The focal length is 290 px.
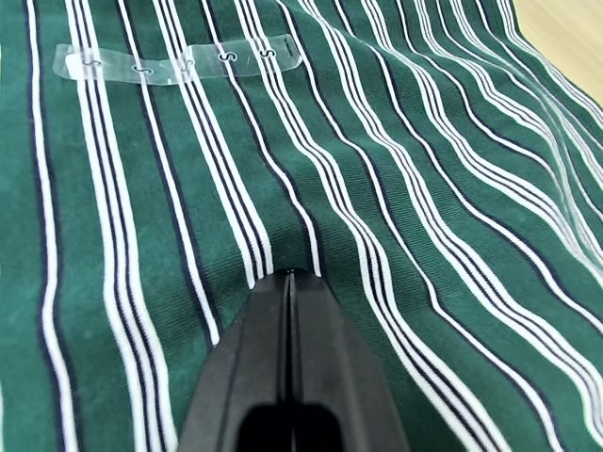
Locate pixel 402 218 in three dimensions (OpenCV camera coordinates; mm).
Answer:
(42, -10, 117)

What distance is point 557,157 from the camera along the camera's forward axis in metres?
0.140

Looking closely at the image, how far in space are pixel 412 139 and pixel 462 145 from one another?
0.025m

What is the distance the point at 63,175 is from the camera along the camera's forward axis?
0.102 m

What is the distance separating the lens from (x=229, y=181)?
0.109m

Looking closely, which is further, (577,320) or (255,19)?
(255,19)

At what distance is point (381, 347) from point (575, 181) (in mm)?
140

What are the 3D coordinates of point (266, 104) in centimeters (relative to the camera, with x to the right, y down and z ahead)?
(-1.6, -6.4, 13.2)

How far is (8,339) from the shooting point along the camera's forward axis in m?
0.083

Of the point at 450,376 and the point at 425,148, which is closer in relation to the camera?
the point at 450,376

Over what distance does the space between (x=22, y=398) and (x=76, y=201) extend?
0.203ft

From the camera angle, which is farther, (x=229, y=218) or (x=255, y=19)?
(x=255, y=19)

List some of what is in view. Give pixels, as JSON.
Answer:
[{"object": "clear sticker strip", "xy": [179, 61]}]

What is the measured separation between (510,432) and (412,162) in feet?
0.352

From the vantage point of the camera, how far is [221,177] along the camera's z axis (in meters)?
0.109

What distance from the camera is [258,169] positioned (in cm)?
11.3

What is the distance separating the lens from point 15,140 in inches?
4.06

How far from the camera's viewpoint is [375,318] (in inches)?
3.94
